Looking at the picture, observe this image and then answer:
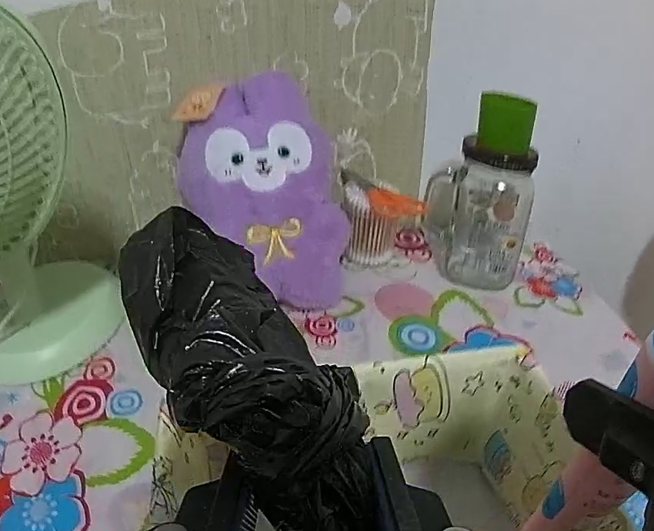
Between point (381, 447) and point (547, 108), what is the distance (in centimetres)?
54.8

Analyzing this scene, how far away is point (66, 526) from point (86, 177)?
34.7 cm

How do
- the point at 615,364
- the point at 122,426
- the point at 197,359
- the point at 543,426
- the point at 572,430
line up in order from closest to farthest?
the point at 197,359, the point at 572,430, the point at 543,426, the point at 122,426, the point at 615,364

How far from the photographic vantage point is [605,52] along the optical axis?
1.607 ft

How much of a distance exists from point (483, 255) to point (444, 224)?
0.053 meters

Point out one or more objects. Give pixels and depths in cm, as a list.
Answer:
- black plastic bag roll (248, 395): 9.2 cm
- tabletop (10, 465): 26.6 cm
- open yellow fabric bin (486, 403): 25.5 cm

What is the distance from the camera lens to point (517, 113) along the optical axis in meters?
0.375

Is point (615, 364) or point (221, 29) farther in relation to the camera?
point (221, 29)

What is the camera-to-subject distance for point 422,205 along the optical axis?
42.9cm

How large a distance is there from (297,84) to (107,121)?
193mm

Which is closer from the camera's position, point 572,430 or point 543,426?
point 572,430

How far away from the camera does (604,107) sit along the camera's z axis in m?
0.533

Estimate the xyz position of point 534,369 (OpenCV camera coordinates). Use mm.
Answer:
(112, 53, 232)

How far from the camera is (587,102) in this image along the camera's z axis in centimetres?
52.5

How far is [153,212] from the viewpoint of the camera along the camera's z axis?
48.7 centimetres

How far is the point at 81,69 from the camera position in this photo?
1.277 ft

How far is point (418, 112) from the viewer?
19.48 inches

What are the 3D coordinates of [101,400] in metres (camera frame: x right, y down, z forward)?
(-0.174, 0.101, 0.326)
